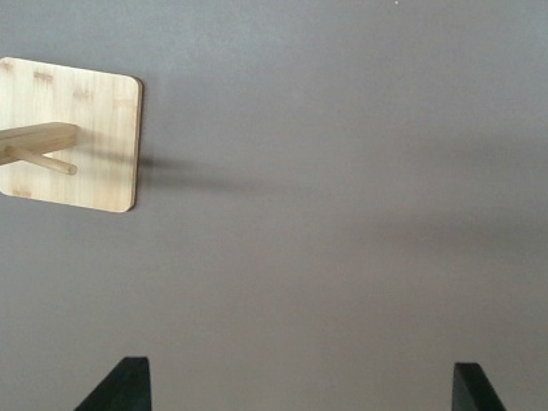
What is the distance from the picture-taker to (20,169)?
64.2cm

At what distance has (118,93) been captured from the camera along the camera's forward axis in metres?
0.603

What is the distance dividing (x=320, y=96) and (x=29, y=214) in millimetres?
383

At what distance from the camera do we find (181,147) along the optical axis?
2.028 ft

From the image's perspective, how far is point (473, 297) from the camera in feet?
2.012

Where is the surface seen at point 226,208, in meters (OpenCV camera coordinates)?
(-0.056, 0.004, 0.628)

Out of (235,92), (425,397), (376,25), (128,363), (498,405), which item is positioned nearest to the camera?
(498,405)

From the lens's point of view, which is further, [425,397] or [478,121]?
[425,397]

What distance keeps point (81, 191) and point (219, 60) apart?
0.227 metres

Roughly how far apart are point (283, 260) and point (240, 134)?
0.160 m

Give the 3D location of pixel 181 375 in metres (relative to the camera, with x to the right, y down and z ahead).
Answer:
(-0.119, 0.222, 0.690)

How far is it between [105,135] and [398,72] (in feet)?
1.130

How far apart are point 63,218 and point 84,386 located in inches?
9.04

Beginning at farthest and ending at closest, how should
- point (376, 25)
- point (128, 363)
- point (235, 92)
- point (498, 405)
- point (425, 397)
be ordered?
1. point (425, 397)
2. point (235, 92)
3. point (376, 25)
4. point (128, 363)
5. point (498, 405)

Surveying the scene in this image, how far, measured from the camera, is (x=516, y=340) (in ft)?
2.029

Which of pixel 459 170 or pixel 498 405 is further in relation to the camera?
pixel 459 170

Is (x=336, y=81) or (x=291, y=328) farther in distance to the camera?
(x=291, y=328)

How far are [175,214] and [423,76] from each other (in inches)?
13.15

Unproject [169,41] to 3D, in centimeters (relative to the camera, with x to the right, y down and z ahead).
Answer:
(-11.6, -18.4, 59.1)

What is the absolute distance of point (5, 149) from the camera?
0.490 metres

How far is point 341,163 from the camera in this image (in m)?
0.597

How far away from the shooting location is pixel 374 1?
55.0cm

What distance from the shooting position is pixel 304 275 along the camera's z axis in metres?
0.635
